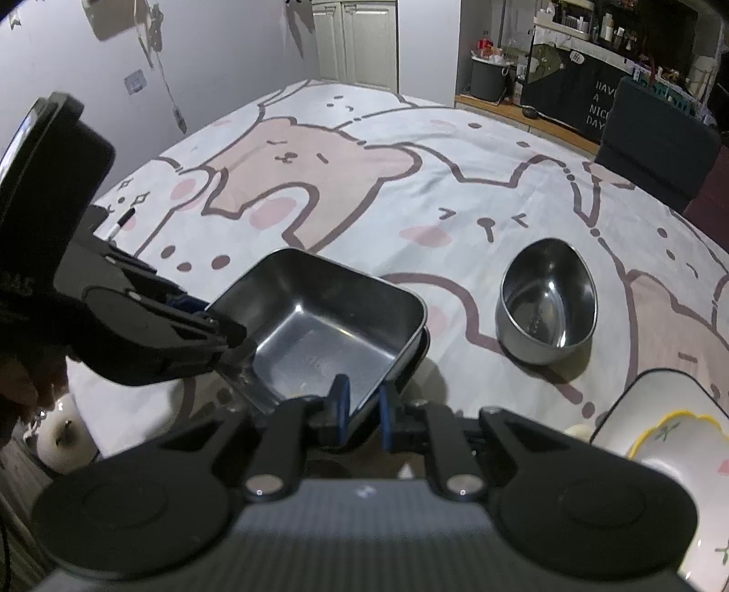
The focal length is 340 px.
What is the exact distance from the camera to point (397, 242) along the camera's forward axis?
32.9 cm

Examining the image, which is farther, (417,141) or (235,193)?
(417,141)

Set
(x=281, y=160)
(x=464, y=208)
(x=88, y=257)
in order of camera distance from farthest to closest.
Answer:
(x=281, y=160) > (x=464, y=208) > (x=88, y=257)

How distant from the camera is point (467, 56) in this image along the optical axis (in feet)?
5.320

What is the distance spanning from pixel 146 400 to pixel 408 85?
238.3 cm

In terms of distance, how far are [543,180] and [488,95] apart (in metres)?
1.820

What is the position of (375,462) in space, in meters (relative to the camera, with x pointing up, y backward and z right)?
(-0.104, -0.214, 0.007)

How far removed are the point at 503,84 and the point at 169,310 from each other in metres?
2.247

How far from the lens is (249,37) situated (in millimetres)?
740

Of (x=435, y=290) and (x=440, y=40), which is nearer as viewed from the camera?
(x=435, y=290)

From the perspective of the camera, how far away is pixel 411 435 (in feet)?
0.292

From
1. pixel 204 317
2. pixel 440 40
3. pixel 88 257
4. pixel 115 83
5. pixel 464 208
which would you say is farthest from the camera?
pixel 440 40

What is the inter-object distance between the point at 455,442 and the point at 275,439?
0.042 m

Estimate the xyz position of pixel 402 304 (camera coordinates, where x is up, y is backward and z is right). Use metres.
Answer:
(0.003, -0.192, 0.021)

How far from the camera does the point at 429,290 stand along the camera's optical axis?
0.968 feet

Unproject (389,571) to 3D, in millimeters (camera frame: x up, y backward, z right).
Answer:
(-37, -37, 3)

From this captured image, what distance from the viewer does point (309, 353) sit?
22.2cm

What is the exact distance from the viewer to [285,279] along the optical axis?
233 mm

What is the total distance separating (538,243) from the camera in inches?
10.48

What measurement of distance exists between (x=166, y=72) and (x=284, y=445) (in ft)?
3.287

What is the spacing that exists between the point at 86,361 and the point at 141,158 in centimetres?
90.5

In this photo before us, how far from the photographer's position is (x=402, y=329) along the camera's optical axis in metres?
0.202

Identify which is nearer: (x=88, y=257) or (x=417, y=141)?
(x=88, y=257)
